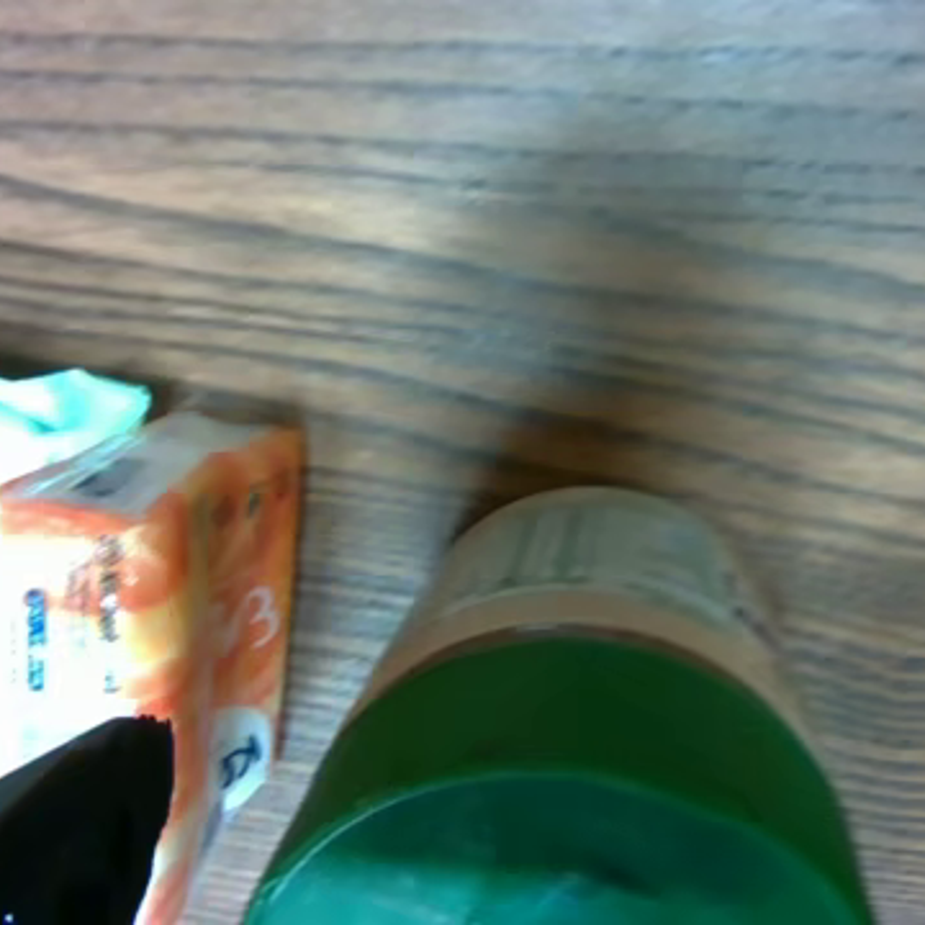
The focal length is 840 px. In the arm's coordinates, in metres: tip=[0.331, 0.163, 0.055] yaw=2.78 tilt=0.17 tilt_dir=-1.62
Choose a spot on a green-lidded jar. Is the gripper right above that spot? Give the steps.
Green-lidded jar: at (569, 779)
Where the gripper would land: (569, 765)
Offset right in the image ≈ 0.001 m
Offset up in the image ≈ 0.012 m
Image right, in the arm's axes = (cos(yaw), sin(yaw)) = (cos(2.78), sin(2.78)) = (-0.935, 0.354)
Image up, in the arm's axes = (-sin(yaw), cos(yaw)) = (-0.354, -0.935)
Move = offset right × image right + offset up × image up = 0.001 × (-0.935, 0.354) + 0.012 × (-0.354, -0.935) = (-0.005, -0.011) m
New position = tip + move = (0.331, 0.163) + (-0.005, -0.011) = (0.326, 0.152) m
Length of the move = √((-0.005)² + (-0.011)²) = 0.012 m
Lined up (within 0.02 m)? 0.012 < 0.02, so yes
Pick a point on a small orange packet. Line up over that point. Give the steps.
Small orange packet: at (147, 528)
Where the gripper would land: (569, 765)
Offset right in the image ≈ -0.056 m
Offset up in the image ≈ 0.021 m
Image right, in the arm's axes = (cos(yaw), sin(yaw)) = (cos(2.78), sin(2.78)) = (-0.935, 0.354)
Image up, in the arm's axes = (-sin(yaw), cos(yaw)) = (-0.354, -0.935)
Move = offset right × image right + offset up × image up = -0.056 × (-0.935, 0.354) + 0.021 × (-0.354, -0.935) = (0.045, -0.039) m
New position = tip + move = (0.331, 0.163) + (0.045, -0.039) = (0.376, 0.124) m
Length of the move = √(0.045² + (-0.039)²) = 0.060 m
Lined up to begin with (within 0.02 m)? 0.060 ≥ 0.02, so no
